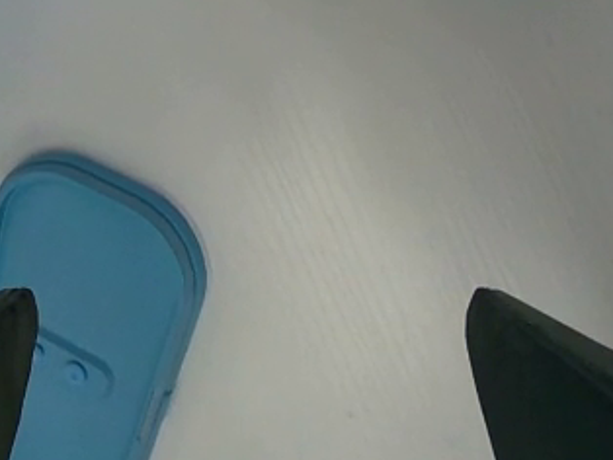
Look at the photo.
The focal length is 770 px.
- lens-to-spot at (x=428, y=357) distance: 0.289 m.
- depth reading for the spot at (x=235, y=443): 0.333 m.
- depth of the spot at (x=469, y=67): 0.247 m.
- deeper object, the spot at (x=43, y=381) vs the spot at (x=178, y=78): The spot at (x=43, y=381).
- the spot at (x=506, y=12) z distance from camera: 0.238 m.
- dist the spot at (x=506, y=12) to the spot at (x=469, y=67): 0.020 m.
- the spot at (x=547, y=345) depth from viewpoint: 0.113 m.
